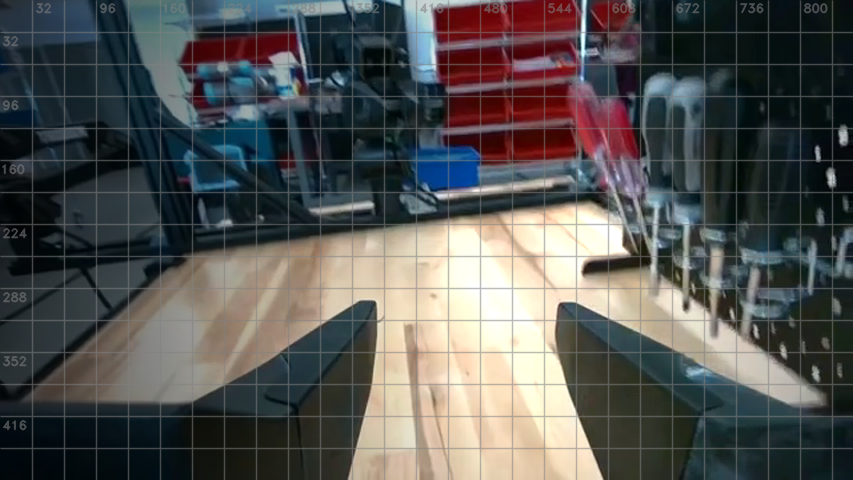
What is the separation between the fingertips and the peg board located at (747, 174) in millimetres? ~246 mm
